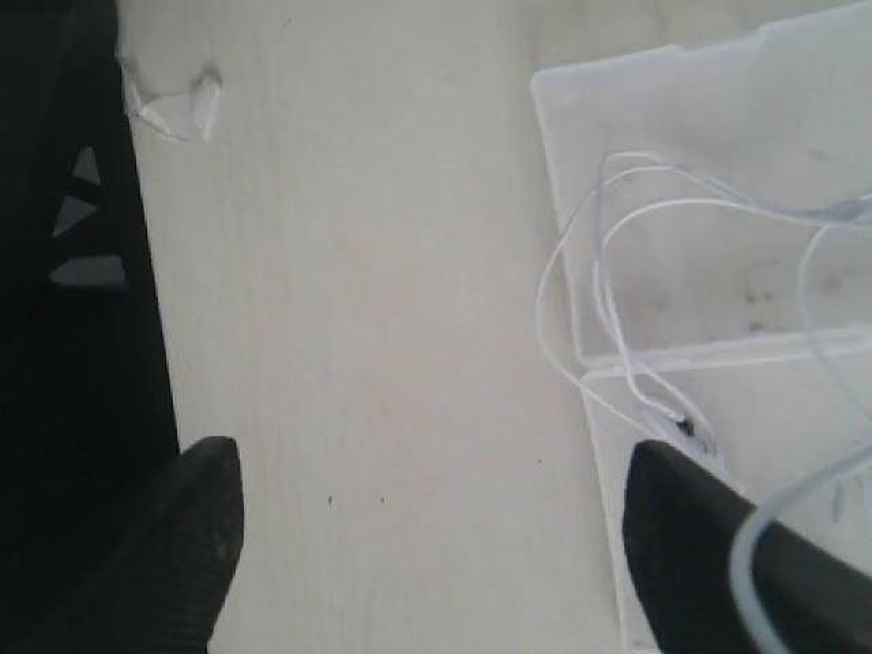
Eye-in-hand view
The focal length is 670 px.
> Which way is the small white scrap from the gripper, left or right?
a: left
b: right
a
> Distance the end effector must still advance to come level with the small white scrap?
a: 16.4 cm
b: 28.8 cm
a
> Vertical offset of the small white scrap w.r.t. gripper axis, tool frame.
a: 4.8 cm up
b: 4.8 cm down
a
